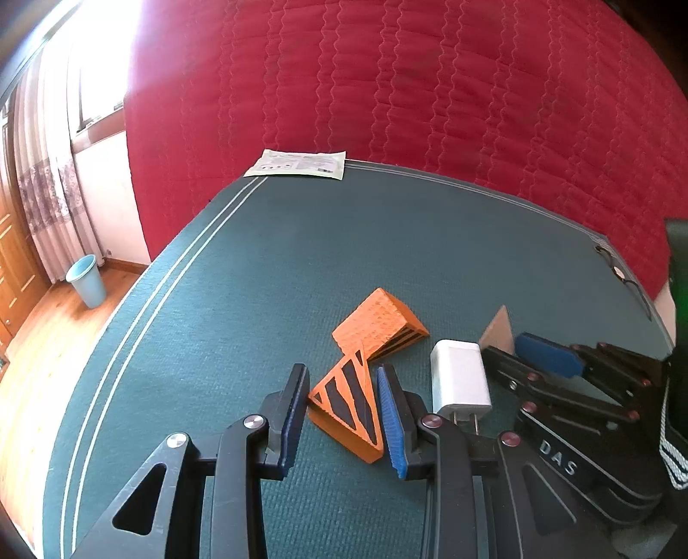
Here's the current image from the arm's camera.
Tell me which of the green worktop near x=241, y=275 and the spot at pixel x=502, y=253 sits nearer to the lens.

the green worktop near x=241, y=275

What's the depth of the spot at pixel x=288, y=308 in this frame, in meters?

~0.182 meters

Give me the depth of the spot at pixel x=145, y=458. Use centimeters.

~9.7 centimeters

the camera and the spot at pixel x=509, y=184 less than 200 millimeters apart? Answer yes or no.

no

